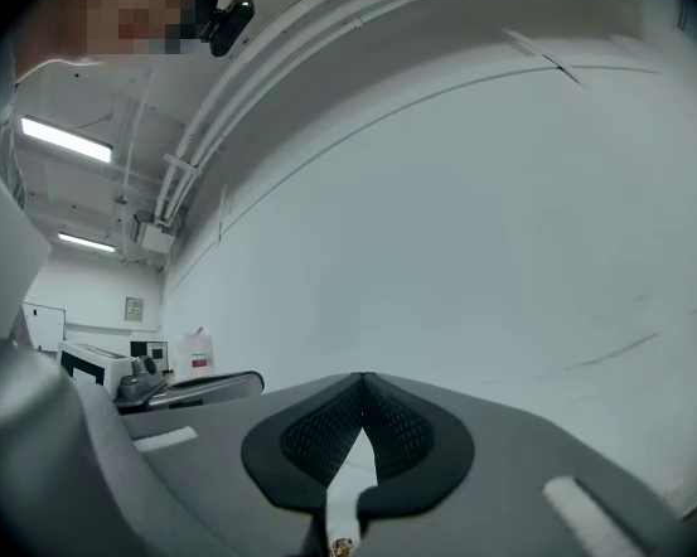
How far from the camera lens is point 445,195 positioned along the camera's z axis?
0.498m

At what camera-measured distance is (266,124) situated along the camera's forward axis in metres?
1.536

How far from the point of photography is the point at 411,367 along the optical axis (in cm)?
47.1

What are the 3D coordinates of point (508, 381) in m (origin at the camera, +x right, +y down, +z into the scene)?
(0.379, 0.248, 0.329)

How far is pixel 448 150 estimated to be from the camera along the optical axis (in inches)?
20.04

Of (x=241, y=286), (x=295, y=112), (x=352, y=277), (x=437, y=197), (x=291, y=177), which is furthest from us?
(x=295, y=112)

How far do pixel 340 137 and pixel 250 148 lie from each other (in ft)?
4.522

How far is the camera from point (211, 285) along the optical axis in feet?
4.549

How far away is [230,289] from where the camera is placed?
1.154 m

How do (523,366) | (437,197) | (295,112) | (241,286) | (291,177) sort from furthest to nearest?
(295,112)
(241,286)
(291,177)
(437,197)
(523,366)

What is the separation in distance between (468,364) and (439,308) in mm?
164

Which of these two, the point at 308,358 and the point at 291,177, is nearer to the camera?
the point at 308,358

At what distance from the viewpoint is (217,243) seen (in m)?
1.450

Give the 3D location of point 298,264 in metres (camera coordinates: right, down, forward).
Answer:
(-0.215, -0.062, 0.797)

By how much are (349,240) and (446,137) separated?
50.5cm

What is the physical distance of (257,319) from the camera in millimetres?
911

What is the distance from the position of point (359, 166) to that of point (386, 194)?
0.207m

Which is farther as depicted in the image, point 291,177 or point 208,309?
point 208,309

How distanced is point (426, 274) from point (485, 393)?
35.1 centimetres

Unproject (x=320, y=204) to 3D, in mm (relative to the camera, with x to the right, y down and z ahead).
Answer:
(-122, -318, 787)

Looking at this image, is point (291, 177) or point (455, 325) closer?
point (455, 325)

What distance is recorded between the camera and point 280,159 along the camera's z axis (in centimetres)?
112.0

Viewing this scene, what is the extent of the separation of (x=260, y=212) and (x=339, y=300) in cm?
84.3
